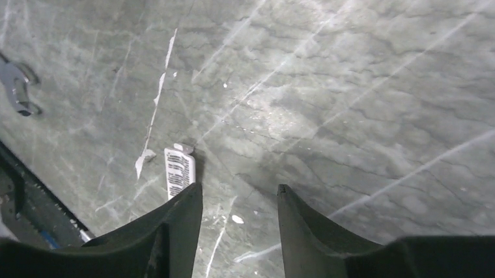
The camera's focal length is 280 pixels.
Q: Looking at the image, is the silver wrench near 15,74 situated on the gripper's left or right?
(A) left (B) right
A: (A) left
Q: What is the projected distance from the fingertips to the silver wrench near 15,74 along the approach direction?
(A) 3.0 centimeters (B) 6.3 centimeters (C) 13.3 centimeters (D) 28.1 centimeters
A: (C) 13.3 centimeters
